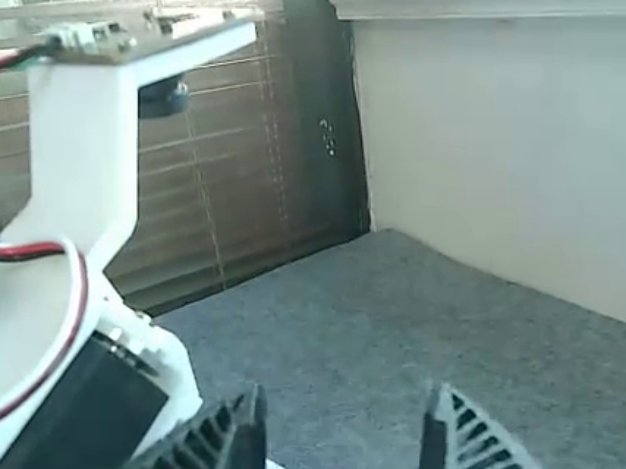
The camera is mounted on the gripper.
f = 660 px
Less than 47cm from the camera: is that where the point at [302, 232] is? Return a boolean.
false
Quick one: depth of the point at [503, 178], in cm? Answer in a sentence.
The point at [503, 178] lies at roughly 62.1cm from the camera.
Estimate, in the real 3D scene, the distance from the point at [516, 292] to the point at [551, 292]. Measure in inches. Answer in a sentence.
In the real scene, the point at [516, 292] and the point at [551, 292] are separated by 1.3in, point to point.
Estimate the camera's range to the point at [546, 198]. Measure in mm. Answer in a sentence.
The point at [546, 198] lies at roughly 586mm from the camera.
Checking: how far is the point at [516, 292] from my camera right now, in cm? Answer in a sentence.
Along the camera's viewing axis, the point at [516, 292] is 62.4cm out.
